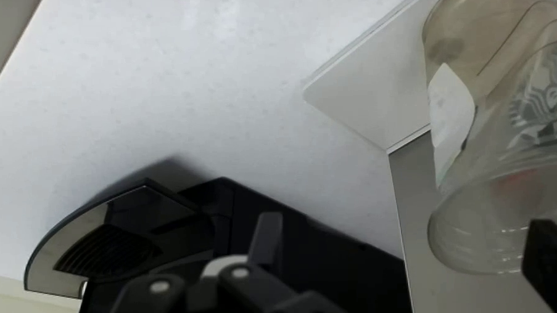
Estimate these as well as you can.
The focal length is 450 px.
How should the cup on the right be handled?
Grip it gently around its sides so it doesn't get crushed or slip.
Tell me the distance between pixel (383, 112) and the white countertop @ (200, 51).
About 13.4cm
Distance, the black machine @ (126, 222) to the spot @ (370, 97)?
About 24.5cm
camera to the white countertop @ (200, 51) longer than camera to the black machine @ (126, 222)? Yes or no?
No
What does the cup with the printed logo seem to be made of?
Clear plastic
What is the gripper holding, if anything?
Nothing, as far as can be seen
